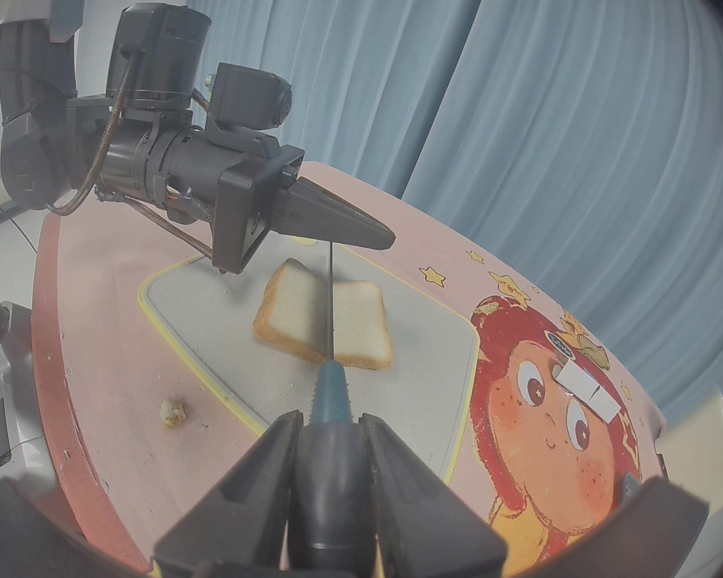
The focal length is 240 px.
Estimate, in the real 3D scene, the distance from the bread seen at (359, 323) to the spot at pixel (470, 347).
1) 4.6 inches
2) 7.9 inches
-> 1) 4.6 inches
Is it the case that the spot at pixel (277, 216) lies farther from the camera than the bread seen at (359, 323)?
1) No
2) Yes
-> 1) No
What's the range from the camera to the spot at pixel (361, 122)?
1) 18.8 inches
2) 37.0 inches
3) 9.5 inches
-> 2) 37.0 inches
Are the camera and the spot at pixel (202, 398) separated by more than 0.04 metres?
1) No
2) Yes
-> 2) Yes
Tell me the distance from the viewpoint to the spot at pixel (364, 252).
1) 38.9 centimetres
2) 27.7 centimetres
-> 2) 27.7 centimetres
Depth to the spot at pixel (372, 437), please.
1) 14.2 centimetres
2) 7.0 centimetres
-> 2) 7.0 centimetres
